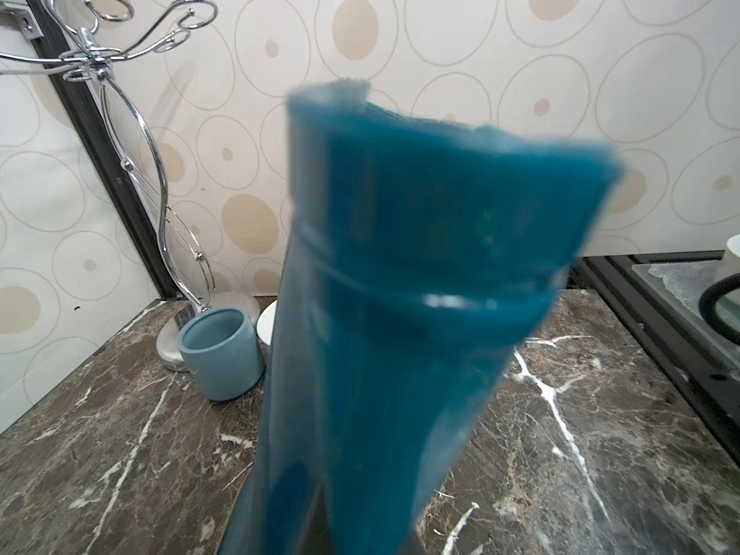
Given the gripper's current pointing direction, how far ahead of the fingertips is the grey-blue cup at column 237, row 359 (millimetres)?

195 mm.

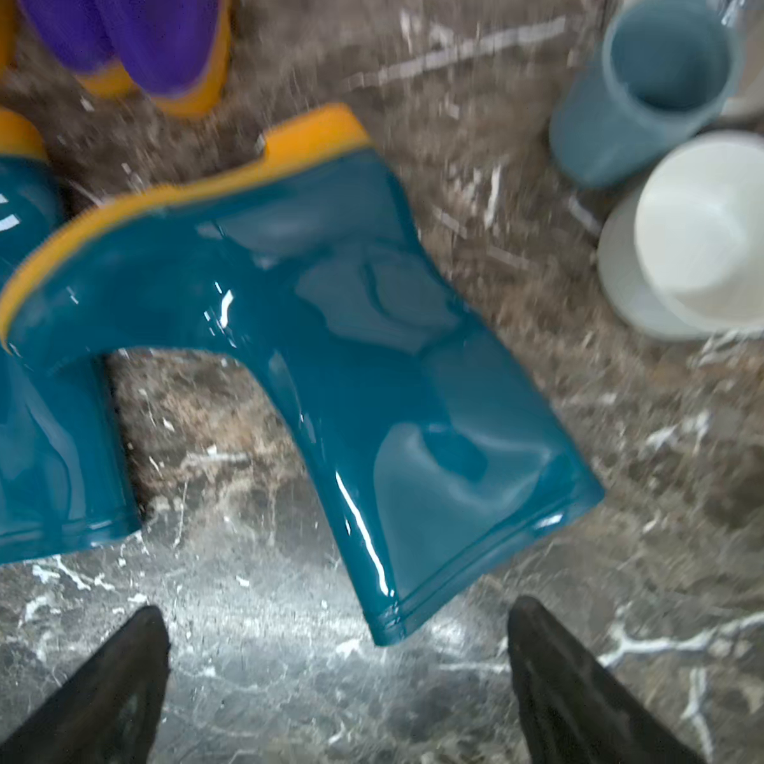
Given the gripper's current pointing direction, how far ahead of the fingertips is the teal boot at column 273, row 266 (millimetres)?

189 mm.

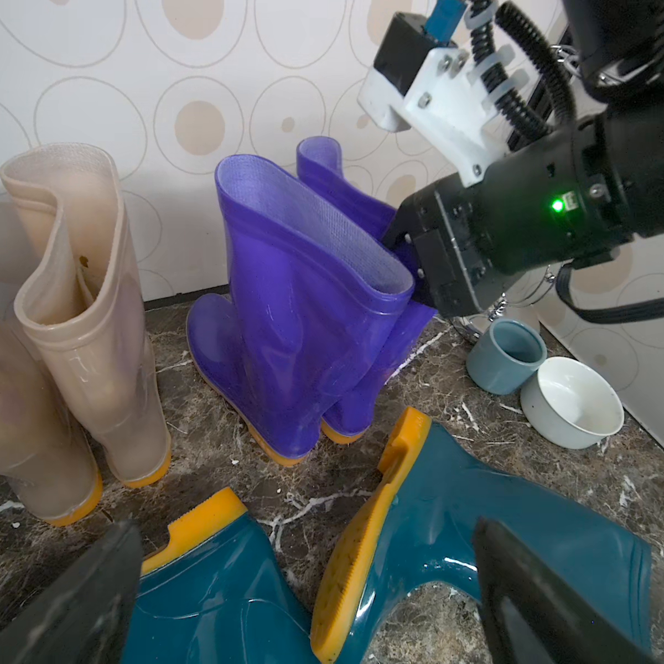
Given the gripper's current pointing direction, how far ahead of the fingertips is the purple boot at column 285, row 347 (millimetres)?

180 mm.

